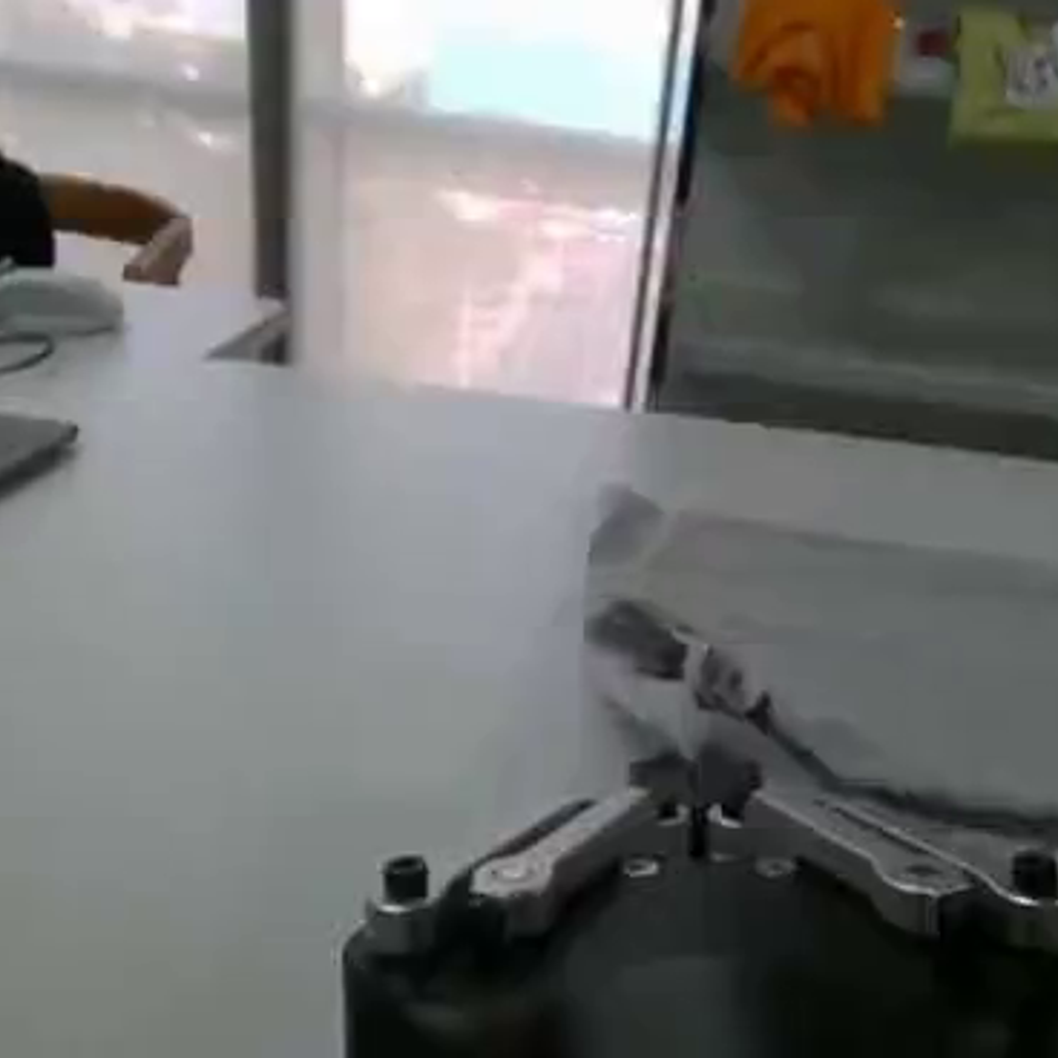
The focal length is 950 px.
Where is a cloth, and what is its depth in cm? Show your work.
Location: (812, 61)
Edge pixels: (734, 63), (892, 63)
Apparent span = 892 - 734 = 158 px
Actual span ≈ 18.3 cm
Depth = focal length * actual span / apparent span = 950 * 18.3 / 158 = 110.0 cm
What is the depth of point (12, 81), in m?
1.665
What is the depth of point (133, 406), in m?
0.581
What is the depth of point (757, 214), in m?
1.525
